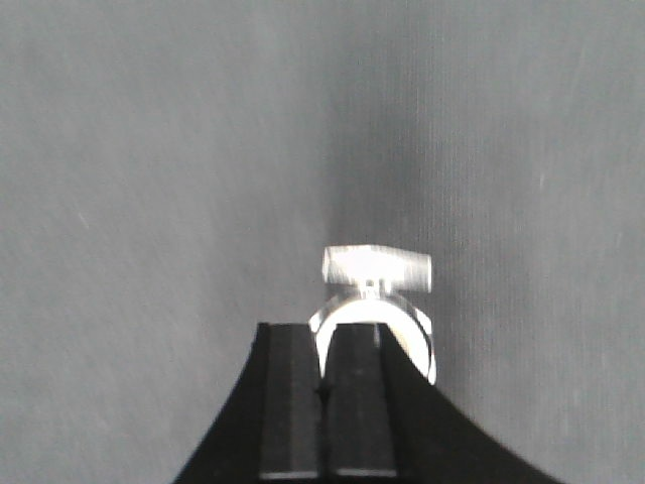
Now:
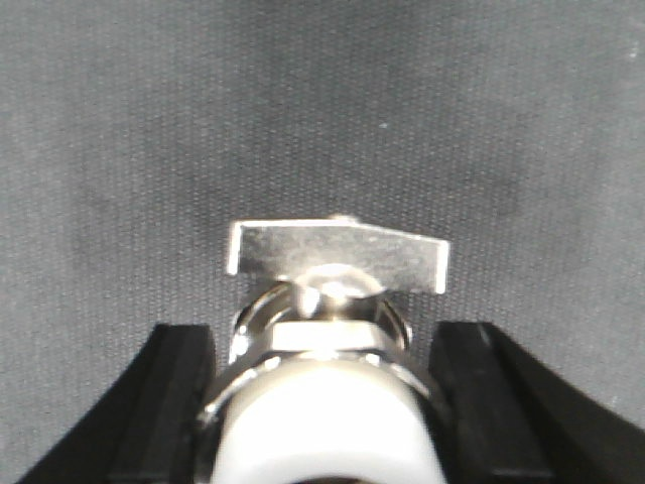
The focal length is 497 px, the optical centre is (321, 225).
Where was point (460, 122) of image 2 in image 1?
[461, 230]
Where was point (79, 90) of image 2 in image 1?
[247, 216]
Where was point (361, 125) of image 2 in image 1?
[404, 232]
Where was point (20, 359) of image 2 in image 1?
[190, 381]
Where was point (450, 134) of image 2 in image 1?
[456, 236]
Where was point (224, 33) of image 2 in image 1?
[328, 186]
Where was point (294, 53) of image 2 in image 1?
[366, 195]
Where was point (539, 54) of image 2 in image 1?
[502, 193]
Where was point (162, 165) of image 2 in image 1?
[289, 257]
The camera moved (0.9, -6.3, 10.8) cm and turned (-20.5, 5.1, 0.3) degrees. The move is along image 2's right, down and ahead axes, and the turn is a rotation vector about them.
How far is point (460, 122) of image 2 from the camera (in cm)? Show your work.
In image 1: (461, 230)
Lens distortion: small
Corrected for the turn = (461, 230) rotated by (20.5, -5.1, -0.3) degrees = (421, 46)
Shift in y = 46 − 122 = -76 px
Pixels from centre = 46 − 225 = -179 px
Depth = (focal length × move down − pixels from centre × move ahead) ÷ shift = (497 × (-6.3) − (-179) × 10.8) ÷ (-76) = (-3131.1 − (-1933.2)) ÷ (-76) = -1197.9 ÷ (-76) = 15.8 cm
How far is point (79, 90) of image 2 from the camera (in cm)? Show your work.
In image 1: (247, 216)
Lens distortion: small
Corrected for the turn = (247, 216) rotated by (20.5, -5.1, -0.3) degrees = (193, 27)
Shift in x = 193 − 79 = 114 px
Pixels from centre = 193 − 321 = -128 px
Depth = (focal length × move right − pixels from centre × move ahead) ÷ shift = (497 × 0.9 − (-128) × 10.8) ÷ 114 = (447.3 − (-1382.4)) ÷ 114 = 1829.7 ÷ 114 = 16.1 cm
